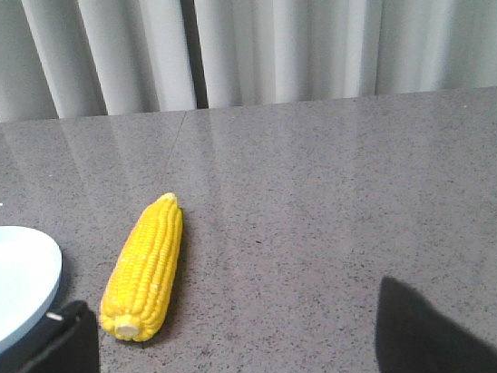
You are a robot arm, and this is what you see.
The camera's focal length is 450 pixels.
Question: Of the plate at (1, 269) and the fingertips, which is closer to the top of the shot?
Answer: The plate at (1, 269).

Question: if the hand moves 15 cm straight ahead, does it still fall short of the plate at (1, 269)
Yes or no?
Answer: Yes.

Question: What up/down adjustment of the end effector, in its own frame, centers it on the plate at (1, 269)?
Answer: Down by 13.9 cm.

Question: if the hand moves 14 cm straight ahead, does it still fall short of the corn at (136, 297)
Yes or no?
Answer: Yes.

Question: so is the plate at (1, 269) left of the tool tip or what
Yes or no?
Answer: Yes.

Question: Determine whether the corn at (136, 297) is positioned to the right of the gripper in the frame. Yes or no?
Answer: No.

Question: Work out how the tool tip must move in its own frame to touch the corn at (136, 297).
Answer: Left by 7.5 cm, down by 10.7 cm, forward by 18.8 cm.

